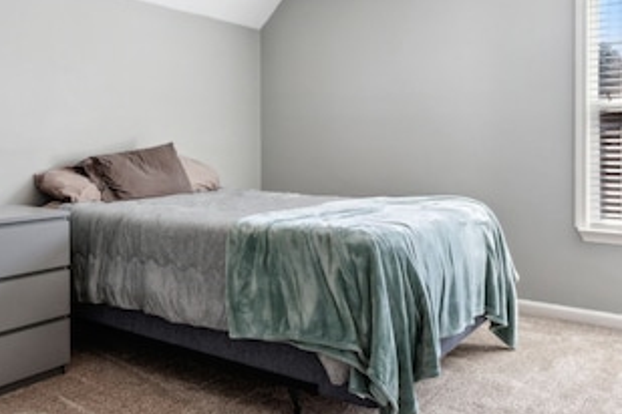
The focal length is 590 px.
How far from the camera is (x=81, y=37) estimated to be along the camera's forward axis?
11.0ft

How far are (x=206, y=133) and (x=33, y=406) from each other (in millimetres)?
2515

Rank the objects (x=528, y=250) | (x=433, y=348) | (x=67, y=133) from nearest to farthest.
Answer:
(x=433, y=348) → (x=67, y=133) → (x=528, y=250)

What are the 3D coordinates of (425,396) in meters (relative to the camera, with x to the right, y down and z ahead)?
(0.44, 0.77, 2.73)

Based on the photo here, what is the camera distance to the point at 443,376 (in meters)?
2.96

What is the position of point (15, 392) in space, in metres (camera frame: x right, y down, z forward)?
(-1.27, 0.80, 2.45)

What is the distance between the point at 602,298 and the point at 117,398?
2.86 m

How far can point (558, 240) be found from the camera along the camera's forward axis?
13.1 feet

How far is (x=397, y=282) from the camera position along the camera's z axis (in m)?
2.14

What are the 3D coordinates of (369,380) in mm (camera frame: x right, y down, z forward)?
(170, 564, 2127)

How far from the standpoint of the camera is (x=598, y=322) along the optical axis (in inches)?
155

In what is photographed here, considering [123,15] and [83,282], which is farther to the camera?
[123,15]

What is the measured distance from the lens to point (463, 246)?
270 centimetres

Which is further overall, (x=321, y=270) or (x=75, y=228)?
(x=75, y=228)

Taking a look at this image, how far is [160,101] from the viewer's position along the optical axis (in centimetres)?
399

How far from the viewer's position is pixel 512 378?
9.87 feet

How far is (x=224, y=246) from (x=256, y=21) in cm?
290

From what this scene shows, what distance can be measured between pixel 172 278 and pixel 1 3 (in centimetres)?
179

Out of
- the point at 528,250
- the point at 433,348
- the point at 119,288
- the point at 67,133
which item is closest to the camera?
the point at 433,348

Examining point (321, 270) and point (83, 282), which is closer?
point (321, 270)

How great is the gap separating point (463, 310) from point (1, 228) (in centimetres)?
195

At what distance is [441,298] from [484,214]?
814mm

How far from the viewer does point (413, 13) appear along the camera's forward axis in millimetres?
4214
